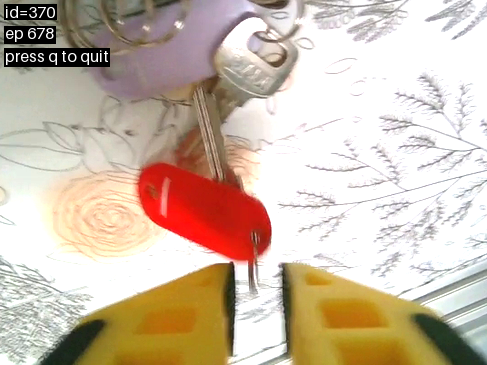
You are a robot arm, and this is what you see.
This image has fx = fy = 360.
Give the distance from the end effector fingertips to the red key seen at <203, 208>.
2.4 centimetres from the fingertips.

